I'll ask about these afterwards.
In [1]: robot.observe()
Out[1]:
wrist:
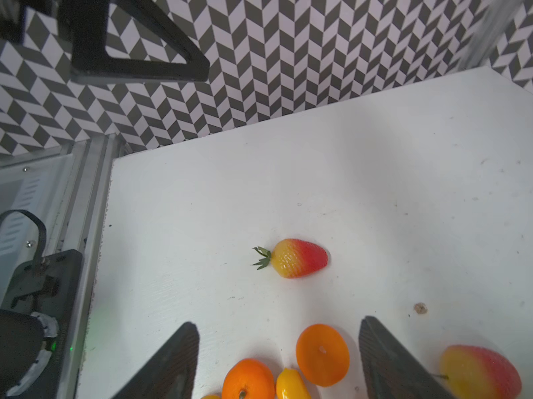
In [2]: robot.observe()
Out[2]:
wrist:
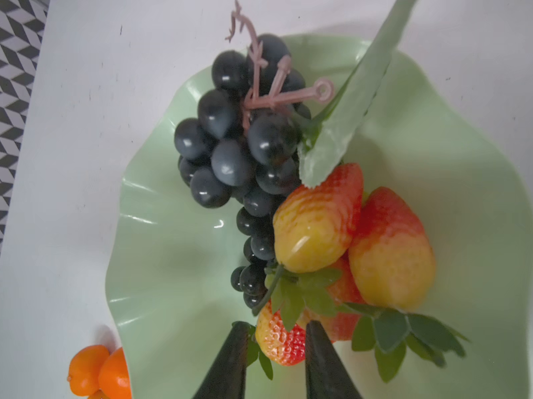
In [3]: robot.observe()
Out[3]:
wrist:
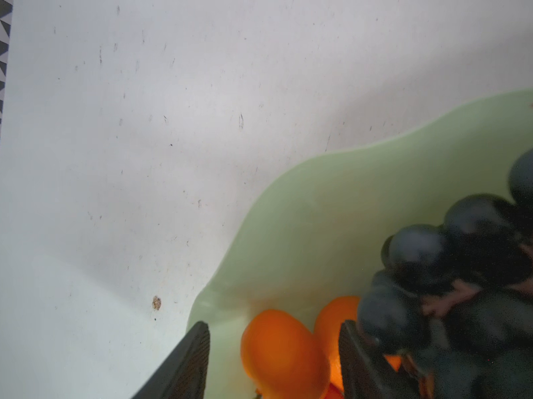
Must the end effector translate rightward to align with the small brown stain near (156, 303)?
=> no
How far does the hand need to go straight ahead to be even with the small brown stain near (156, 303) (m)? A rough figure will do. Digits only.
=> 0.07
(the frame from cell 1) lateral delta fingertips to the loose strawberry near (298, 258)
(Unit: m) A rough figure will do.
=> right: 0.04
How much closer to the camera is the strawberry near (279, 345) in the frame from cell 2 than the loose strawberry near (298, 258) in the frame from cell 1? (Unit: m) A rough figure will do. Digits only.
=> 0.11
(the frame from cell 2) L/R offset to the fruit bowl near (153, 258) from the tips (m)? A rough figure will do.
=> left: 0.08
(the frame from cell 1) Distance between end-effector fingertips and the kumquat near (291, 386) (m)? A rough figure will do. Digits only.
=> 0.12
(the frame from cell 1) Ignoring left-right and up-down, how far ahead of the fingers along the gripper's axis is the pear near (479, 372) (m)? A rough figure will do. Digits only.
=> 0.04
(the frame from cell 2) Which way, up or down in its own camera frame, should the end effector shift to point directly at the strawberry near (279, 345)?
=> down
